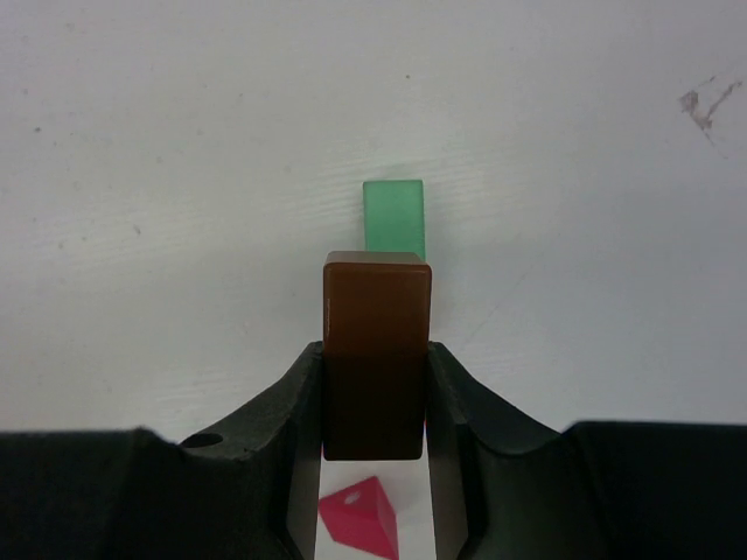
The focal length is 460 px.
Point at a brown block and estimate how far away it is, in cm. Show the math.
Pixel: (377, 292)
Edge pixels: (324, 355), (425, 356)
Size in pixels = sqrt((425 - 324)**2 + (356 - 355)**2) = 101 px
Physical size ~ 2.9 cm
Depth = focal length * physical size / size in pixels = 460 * 2.9 / 101 = 13.2 cm
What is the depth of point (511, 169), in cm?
25.4
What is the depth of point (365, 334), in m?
0.128
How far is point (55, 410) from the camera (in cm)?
26.2
